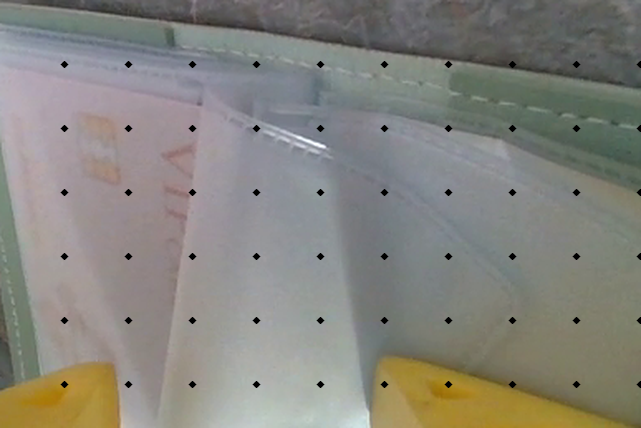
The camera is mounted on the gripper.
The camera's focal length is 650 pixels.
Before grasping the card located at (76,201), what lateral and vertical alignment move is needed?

3.0 cm to the left and 1.3 cm up

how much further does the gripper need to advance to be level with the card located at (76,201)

3.1 cm

